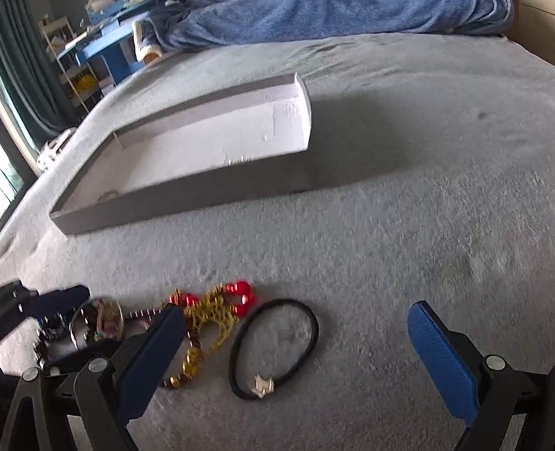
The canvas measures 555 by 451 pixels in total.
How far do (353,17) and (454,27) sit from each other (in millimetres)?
329

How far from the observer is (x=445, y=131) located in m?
0.235

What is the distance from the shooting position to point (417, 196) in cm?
18.5

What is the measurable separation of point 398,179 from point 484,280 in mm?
105

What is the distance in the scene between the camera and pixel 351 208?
192 mm

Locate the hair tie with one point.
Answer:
(275, 349)

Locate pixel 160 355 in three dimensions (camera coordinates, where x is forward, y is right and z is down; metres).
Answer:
(0.088, -0.044, 0.047)

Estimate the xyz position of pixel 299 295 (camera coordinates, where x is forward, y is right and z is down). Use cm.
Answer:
(15.6, 1.2, 4.0)

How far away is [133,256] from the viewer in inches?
8.36

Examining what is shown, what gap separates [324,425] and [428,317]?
0.227 ft

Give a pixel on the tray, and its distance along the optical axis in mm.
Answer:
(189, 200), 222 mm

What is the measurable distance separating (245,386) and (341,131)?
244mm

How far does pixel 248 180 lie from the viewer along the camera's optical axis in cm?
20.7

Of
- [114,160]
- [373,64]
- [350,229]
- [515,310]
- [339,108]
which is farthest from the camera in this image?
[373,64]

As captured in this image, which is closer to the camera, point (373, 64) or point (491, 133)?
point (491, 133)

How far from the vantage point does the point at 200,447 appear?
10.3cm

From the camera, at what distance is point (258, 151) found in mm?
267

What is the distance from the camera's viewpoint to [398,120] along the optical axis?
0.263 metres

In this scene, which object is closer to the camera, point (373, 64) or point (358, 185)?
point (358, 185)
